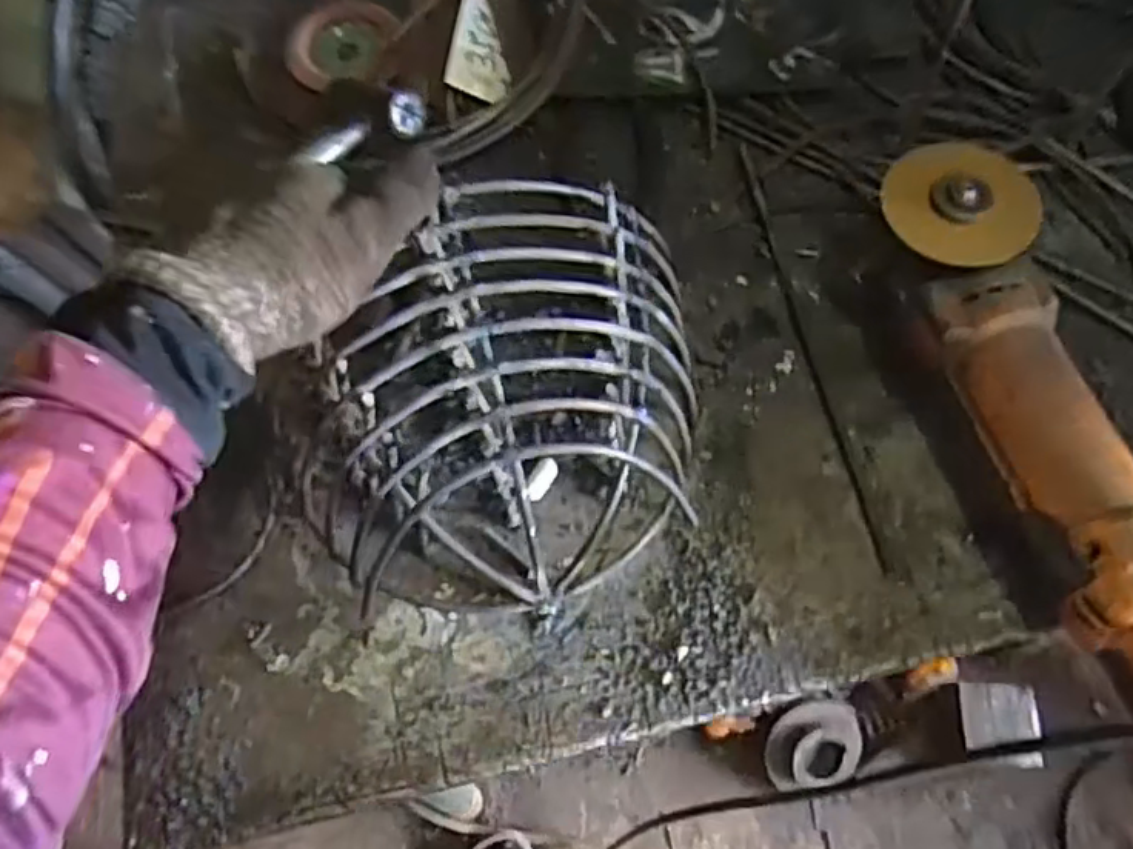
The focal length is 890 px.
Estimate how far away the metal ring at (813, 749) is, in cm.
120.2
